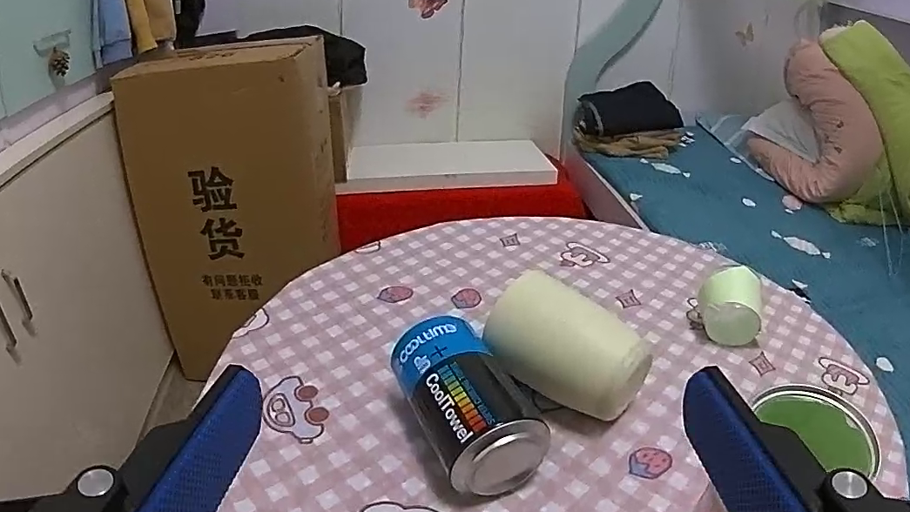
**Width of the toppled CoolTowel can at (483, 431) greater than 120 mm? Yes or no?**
No.

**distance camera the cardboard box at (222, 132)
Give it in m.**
0.993 m.

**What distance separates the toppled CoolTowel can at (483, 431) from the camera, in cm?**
27.1 cm.

